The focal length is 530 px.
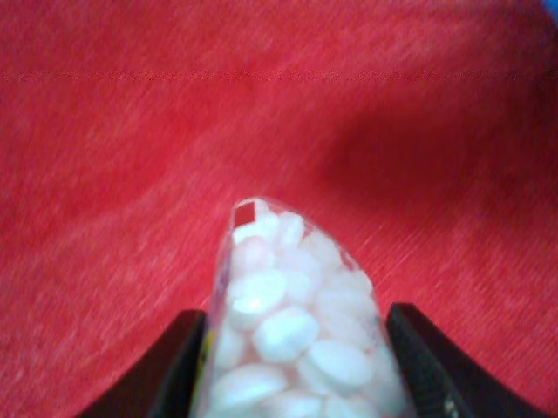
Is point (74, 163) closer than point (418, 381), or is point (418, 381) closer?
point (418, 381)

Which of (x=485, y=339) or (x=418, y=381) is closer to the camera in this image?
(x=418, y=381)

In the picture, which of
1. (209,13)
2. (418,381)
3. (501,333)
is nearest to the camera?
(418,381)

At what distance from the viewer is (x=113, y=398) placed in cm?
7.7

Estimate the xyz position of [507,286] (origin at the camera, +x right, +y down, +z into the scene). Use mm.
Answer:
(91, 32, 213)

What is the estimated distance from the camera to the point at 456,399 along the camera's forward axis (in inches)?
3.03

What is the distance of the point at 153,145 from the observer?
8.09 inches

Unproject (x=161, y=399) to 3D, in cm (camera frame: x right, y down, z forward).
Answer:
(-1.7, 2.8, 7.7)

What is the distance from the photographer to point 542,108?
0.197m

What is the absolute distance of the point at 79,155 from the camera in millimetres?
207

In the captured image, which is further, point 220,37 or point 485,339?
point 485,339

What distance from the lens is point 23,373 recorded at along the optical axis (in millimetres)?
230

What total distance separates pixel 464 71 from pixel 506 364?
12.0 centimetres

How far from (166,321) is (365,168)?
104mm

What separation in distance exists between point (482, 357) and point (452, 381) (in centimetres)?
15.6

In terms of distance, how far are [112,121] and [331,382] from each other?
0.153 m

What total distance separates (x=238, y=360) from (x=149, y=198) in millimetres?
132

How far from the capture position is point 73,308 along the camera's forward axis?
8.77 inches

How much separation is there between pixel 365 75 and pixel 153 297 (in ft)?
0.403

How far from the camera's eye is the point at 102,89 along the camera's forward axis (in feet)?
0.660

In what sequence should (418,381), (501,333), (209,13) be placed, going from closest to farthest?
(418,381) < (209,13) < (501,333)

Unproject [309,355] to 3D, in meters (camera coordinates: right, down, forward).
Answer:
(0.005, 0.025, 0.088)

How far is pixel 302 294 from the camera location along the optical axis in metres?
0.099
